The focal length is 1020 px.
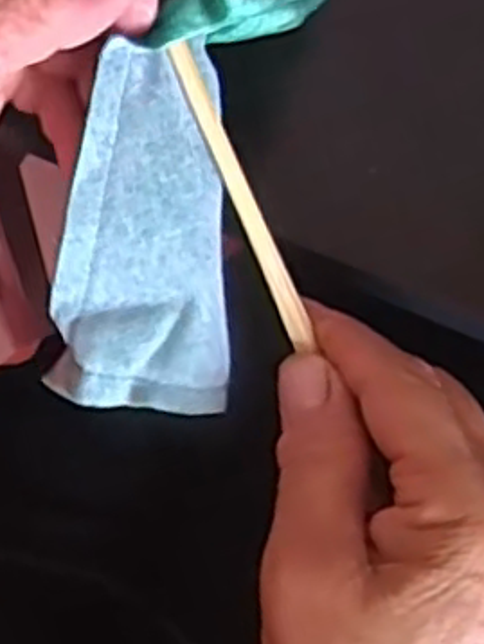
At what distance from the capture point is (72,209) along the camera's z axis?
0.266 m

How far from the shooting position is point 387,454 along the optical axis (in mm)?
264

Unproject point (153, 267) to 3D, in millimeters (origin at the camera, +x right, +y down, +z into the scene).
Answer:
(-24, -15, 271)

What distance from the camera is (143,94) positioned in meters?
0.265

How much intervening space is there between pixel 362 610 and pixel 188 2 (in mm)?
155

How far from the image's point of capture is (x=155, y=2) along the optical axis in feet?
0.855

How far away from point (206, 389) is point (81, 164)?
70mm

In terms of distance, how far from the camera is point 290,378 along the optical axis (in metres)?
0.283

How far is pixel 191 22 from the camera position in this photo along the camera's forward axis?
0.871 feet

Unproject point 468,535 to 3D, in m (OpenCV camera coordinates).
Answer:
(0.050, 0.047, 0.246)

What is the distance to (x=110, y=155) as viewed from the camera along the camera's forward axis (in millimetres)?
264

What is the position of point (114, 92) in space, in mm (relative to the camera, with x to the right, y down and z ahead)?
(-33, -60, 263)

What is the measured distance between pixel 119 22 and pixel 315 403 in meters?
0.113

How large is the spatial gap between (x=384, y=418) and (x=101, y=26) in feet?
0.401

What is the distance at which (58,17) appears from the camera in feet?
0.783

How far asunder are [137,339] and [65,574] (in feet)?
0.837

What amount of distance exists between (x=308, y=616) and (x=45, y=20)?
0.504ft

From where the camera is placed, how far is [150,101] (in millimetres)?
265
